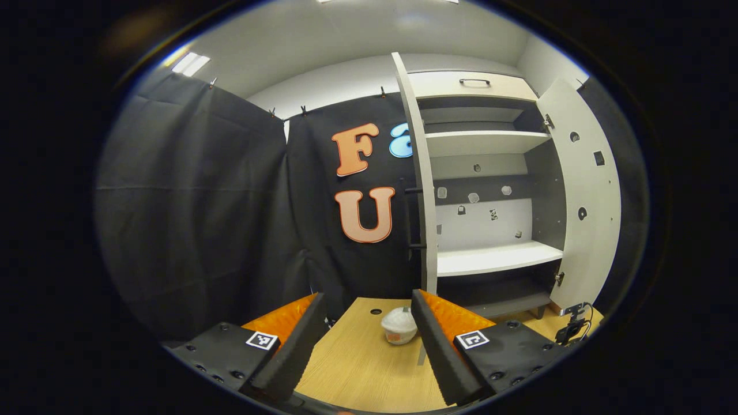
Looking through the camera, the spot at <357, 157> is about 93.9 cm away.
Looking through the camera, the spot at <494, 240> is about 61.9 cm away.
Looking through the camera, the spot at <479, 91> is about 42.5 cm away.
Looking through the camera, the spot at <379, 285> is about 91.0 cm away.
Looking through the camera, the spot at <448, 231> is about 67.6 cm away.
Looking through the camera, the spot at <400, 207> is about 86.8 cm away.
